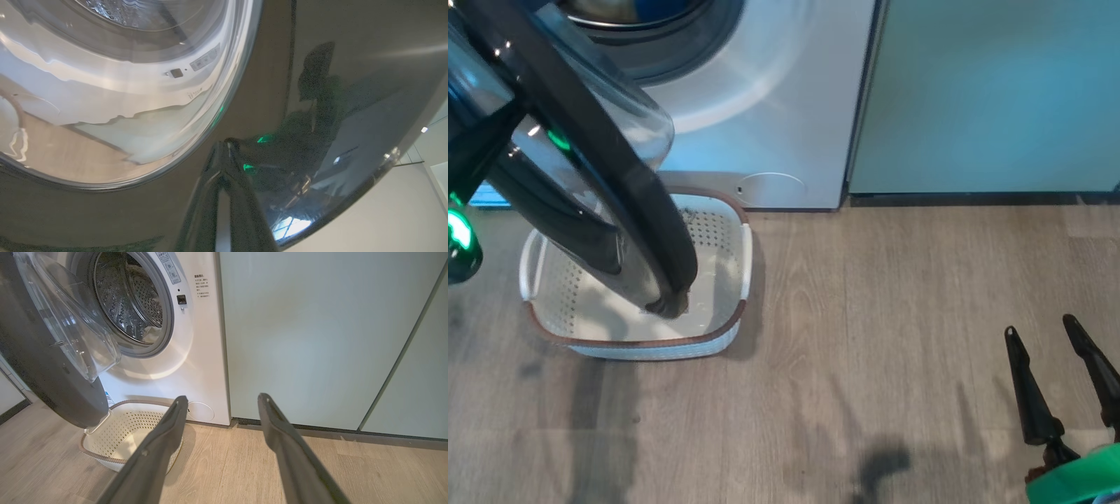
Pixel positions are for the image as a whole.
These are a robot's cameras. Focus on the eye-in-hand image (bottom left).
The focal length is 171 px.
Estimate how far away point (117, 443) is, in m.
0.638
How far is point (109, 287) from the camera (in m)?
0.619
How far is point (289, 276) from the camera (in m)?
0.330
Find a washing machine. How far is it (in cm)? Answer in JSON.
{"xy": [206, 357], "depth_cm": 48.7}
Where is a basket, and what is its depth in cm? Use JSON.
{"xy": [133, 423], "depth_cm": 68.5}
